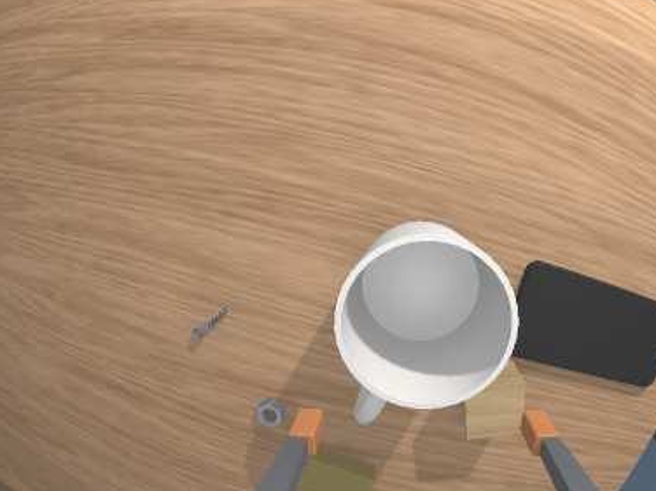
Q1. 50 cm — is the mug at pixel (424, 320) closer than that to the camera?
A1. Yes.

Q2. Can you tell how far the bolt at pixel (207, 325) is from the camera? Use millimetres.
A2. 277 mm.

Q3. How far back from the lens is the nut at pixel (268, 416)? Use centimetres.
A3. 28.1 cm.

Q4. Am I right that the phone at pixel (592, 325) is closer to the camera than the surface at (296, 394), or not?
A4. Yes.

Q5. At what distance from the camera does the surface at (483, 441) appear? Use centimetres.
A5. 25.4 cm.

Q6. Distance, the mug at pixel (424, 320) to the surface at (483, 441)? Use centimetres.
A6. 11.3 cm.

